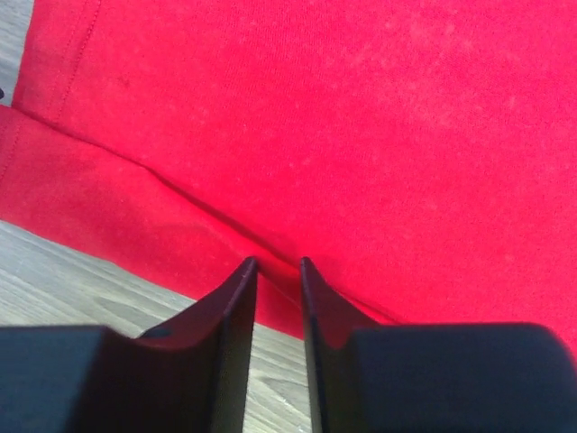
- the red cloth at (361, 117) → point (516, 91) length: 6 cm.
- sensor-to-red cloth at (361, 117) distance: 15 cm.
- Euclidean distance point (200, 290) to point (348, 315): 10 cm.
- point (242, 37) depth (from camera): 15 cm.
- depth reading for point (134, 15): 15 cm.
- point (348, 315) camera range: 9 cm.
- direct distance point (302, 75)–point (118, 157): 9 cm.
- dist point (134, 15) to point (242, 37): 5 cm.
